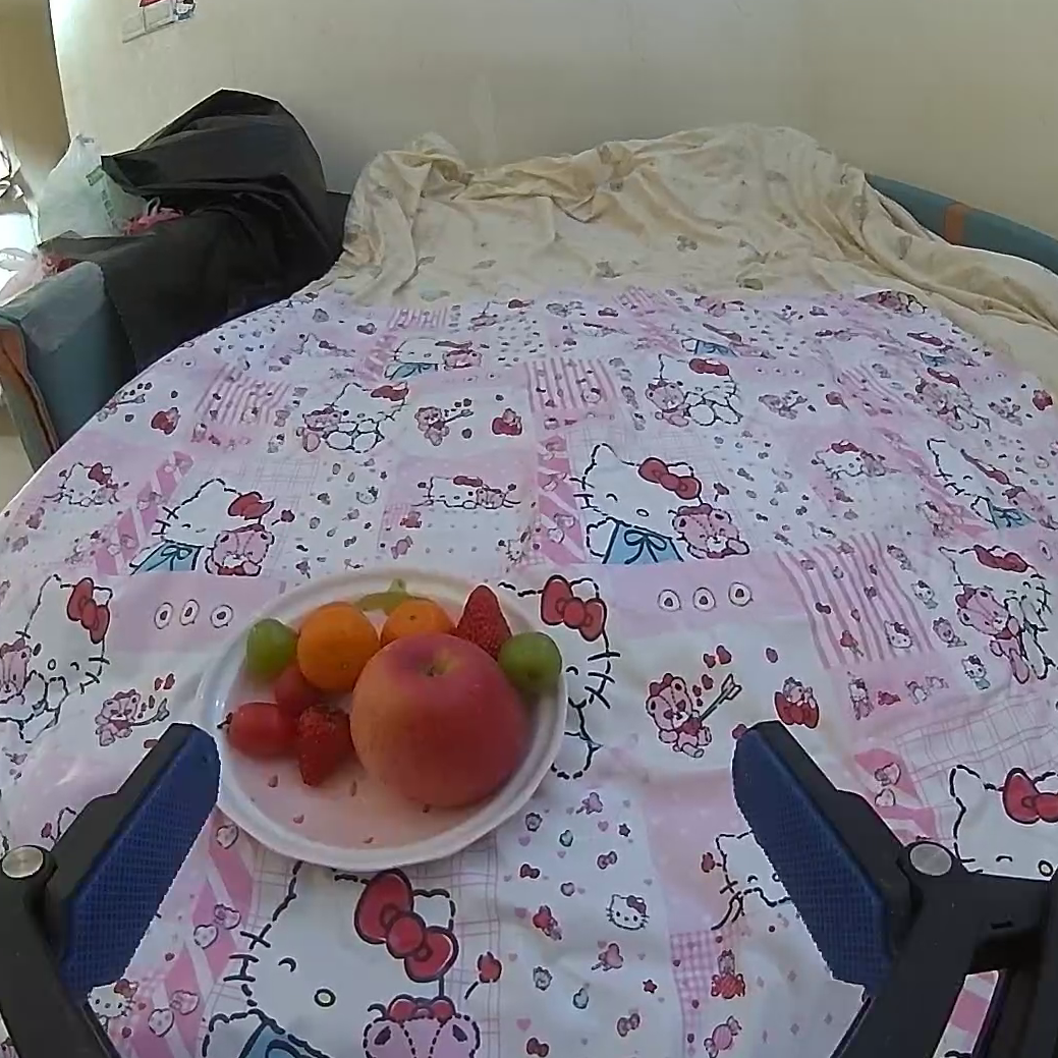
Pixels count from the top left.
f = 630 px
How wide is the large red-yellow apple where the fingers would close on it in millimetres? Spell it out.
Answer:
eighty-four millimetres
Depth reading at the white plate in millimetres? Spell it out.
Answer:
two hundred eighty-five millimetres
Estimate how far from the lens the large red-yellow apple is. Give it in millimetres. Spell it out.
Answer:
two hundred sixty-two millimetres
